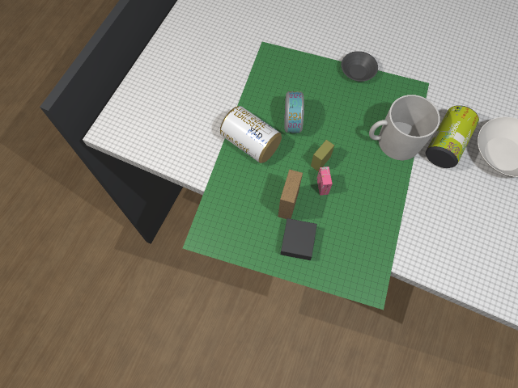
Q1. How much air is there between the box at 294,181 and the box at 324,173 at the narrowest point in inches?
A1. 1.7 in.

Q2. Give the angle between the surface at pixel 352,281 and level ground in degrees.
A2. 0 degrees.

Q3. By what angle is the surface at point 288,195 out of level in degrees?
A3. 0 degrees.

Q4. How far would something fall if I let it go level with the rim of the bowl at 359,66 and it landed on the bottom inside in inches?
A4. 0.8 in.

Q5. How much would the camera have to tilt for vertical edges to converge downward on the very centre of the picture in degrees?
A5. 22 degrees.

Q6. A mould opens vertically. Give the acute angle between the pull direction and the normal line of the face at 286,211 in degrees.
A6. 90 degrees.

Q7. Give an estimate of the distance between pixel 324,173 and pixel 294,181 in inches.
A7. 3.3 in.

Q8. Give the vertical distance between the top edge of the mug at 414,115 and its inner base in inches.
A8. 3.7 in.

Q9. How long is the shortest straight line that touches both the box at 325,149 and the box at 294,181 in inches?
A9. 2.5 in.

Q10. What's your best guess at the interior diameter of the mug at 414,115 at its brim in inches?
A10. 3.6 in.

